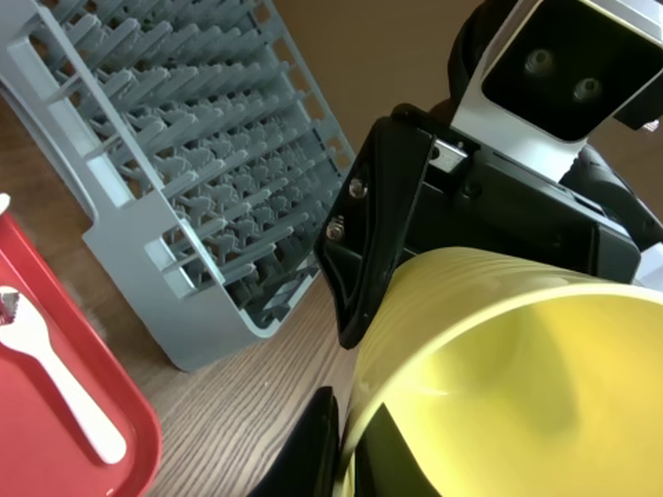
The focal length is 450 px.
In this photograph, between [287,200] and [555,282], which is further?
[287,200]

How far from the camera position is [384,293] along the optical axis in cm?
12.6

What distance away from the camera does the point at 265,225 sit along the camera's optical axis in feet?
2.084

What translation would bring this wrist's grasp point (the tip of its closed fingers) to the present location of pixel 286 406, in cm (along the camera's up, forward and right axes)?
(-16.2, 46.0, -5.8)

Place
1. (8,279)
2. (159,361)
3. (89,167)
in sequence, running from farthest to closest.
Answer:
(159,361), (89,167), (8,279)

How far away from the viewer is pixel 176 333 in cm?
42.7

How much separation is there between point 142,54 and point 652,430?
52.3 cm

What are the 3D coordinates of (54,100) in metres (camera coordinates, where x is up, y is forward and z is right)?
(0.120, 0.370, -0.224)

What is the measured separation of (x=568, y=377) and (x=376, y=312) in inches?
2.12

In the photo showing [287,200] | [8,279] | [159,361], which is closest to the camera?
[8,279]

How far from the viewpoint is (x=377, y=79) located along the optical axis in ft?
2.641

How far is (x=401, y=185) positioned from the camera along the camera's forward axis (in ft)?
0.455

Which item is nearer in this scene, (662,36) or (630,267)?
(662,36)

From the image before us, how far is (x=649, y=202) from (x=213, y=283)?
0.770m

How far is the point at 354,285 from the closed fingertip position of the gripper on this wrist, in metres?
0.053

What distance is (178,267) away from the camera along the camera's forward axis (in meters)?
0.397

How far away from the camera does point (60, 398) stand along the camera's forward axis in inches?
13.41

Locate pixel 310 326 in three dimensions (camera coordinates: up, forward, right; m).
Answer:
(-0.116, 0.666, -0.031)

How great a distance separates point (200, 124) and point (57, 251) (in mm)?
251

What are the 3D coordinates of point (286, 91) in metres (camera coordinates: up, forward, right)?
(0.260, 0.748, -0.074)

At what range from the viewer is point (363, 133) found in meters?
0.845

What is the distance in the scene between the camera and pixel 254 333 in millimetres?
405

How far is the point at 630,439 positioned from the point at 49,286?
1.284ft

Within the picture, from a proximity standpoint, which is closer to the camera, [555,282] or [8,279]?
[555,282]

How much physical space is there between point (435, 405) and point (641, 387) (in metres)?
0.061

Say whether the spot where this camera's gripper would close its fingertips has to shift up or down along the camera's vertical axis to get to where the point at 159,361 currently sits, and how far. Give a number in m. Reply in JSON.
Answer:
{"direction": "down", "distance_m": 0.074}

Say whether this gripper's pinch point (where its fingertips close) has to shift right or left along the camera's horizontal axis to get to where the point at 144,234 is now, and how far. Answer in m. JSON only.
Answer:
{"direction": "left", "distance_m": 0.165}
